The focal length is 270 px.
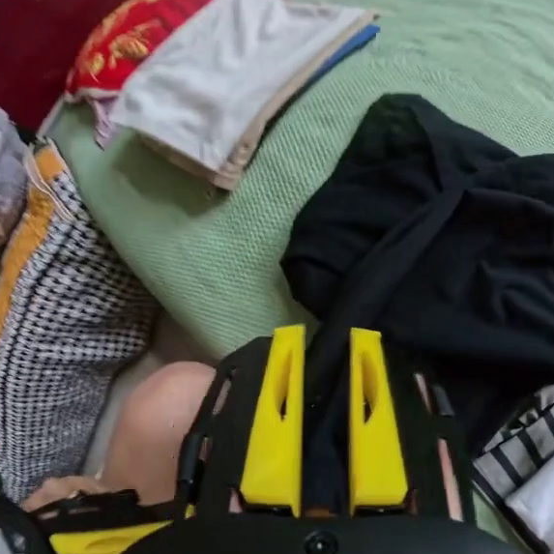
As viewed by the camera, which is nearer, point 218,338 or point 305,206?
point 305,206

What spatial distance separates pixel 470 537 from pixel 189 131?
36.9cm

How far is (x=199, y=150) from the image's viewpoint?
28.3 cm

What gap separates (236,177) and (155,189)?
0.145m

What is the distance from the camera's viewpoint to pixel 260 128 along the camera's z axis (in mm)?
293

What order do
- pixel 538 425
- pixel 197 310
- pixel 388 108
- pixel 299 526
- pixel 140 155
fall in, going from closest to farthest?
1. pixel 299 526
2. pixel 538 425
3. pixel 388 108
4. pixel 197 310
5. pixel 140 155

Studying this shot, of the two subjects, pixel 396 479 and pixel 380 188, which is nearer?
pixel 396 479

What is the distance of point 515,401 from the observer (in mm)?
167

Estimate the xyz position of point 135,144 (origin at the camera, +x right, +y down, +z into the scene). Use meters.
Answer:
(-0.238, -0.226, 0.409)

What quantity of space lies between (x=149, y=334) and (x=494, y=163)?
93.8cm

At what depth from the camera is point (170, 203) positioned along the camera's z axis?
14.40 inches

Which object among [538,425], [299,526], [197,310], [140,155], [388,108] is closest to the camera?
[299,526]

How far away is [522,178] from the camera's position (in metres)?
0.191

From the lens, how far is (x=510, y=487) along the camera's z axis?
151mm

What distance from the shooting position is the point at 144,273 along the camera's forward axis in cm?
39.2

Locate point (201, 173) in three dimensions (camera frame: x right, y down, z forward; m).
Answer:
(-0.090, -0.122, 0.311)

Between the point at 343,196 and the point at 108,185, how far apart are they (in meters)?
0.395

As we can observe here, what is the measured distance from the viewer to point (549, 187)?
0.173 meters

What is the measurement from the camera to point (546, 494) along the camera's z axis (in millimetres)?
116

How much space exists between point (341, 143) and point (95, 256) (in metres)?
0.539

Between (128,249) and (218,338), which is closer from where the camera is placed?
(218,338)

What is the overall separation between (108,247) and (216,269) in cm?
37.7

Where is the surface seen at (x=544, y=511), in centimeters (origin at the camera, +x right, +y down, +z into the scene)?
(27.0, 22.9, 10.8)
